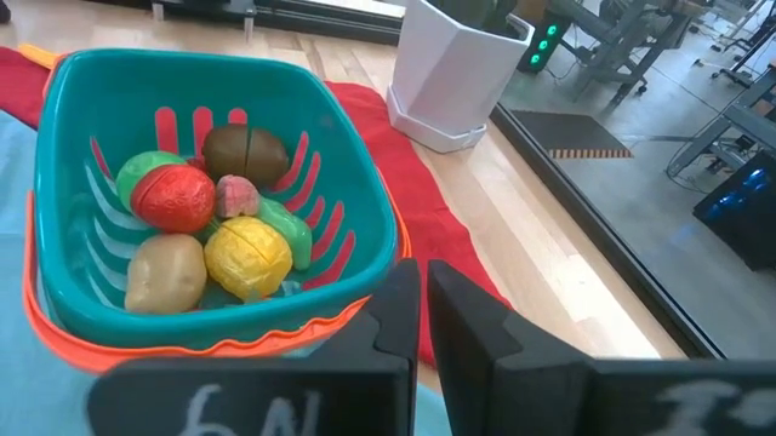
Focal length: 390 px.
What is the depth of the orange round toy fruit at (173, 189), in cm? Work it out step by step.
Actual span ≈ 4.1 cm
Edge pixels: (173, 165), (173, 231)
Span in pixels = 231 - 165 = 66 px
Distance = focal length × actual span / span in pixels = 390 × 4.1 / 66 = 24.2 cm
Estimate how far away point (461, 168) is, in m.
0.458
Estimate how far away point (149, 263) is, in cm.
22.5
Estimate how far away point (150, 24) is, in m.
0.470
